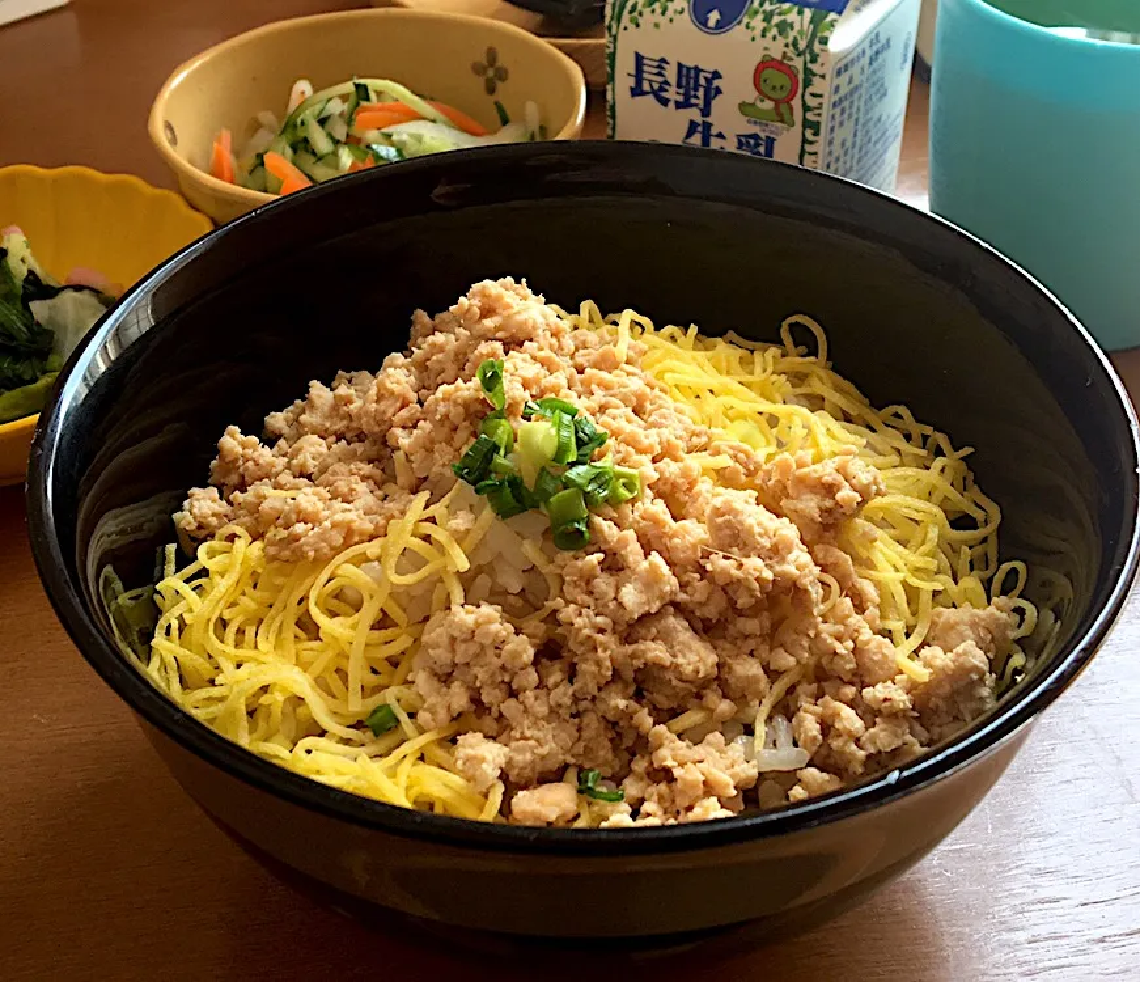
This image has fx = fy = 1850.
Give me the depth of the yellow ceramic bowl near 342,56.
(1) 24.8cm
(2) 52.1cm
2

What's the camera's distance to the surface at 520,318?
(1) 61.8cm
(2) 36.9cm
2

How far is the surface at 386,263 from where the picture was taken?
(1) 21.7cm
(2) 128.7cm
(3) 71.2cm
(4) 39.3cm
4

